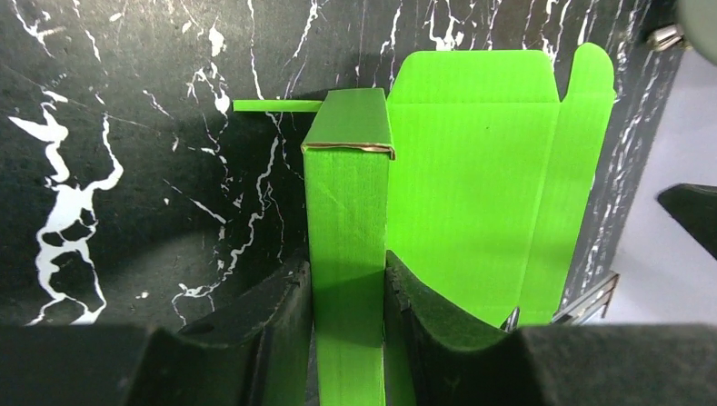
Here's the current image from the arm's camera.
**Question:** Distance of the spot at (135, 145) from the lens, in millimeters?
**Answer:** 135 mm

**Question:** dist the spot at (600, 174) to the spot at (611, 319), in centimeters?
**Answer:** 38.7 cm

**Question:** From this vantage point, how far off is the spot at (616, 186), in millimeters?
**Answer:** 539 mm

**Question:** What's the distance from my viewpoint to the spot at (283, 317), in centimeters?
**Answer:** 7.9 cm

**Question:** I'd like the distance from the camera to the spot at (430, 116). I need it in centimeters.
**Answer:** 17.6 cm

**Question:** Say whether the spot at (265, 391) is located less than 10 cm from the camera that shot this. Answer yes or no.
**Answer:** yes

